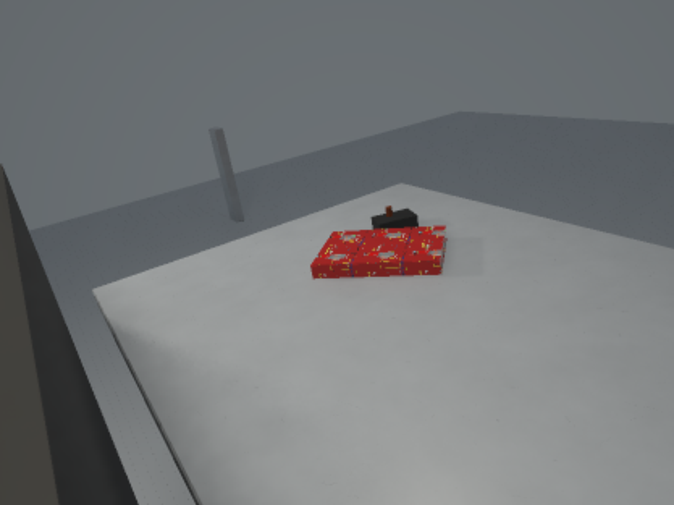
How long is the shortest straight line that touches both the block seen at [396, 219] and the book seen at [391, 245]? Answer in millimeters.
17 mm
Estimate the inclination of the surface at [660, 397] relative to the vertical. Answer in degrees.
90°
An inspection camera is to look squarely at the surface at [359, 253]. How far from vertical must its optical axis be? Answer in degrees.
0°
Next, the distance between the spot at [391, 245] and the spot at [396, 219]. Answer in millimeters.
104 mm
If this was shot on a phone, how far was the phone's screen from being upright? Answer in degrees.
23°
